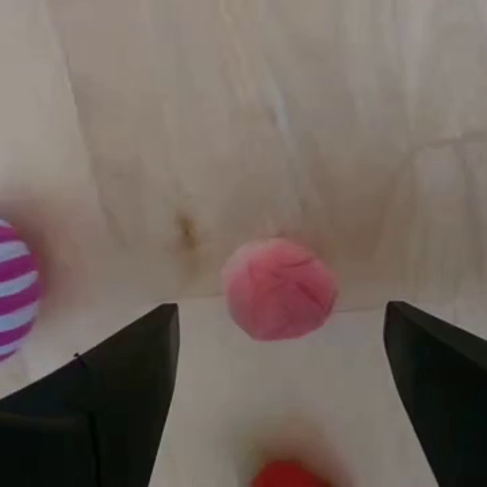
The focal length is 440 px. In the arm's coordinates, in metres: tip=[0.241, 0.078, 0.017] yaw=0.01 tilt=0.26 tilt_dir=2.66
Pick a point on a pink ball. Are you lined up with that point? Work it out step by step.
Pink ball: pixel (276, 288)
Where the gripper would land: (282, 313)
Gap right in the image ≈ -0.002 m
Gap up in the image ≈ 0.006 m
Image right, in the arm's axes = (cos(yaw), sin(yaw)) = (cos(0.01), sin(0.01)) = (1.000, 0.010)
Image up, in the arm's axes = (-sin(yaw), cos(yaw)) = (-0.010, 1.000)
Move = gap right × image right + gap up × image up = -0.002 × (1.000, 0.010) + 0.006 × (-0.010, 1.000) = (-0.002, 0.006) m
New position = tip + move = (0.241, 0.078) + (-0.002, 0.006) = (0.239, 0.084) m
Length of the move = √((-0.002)² + 0.006²) = 0.006 m
Lined up (within 0.02 m)? 0.006 < 0.02, so yes
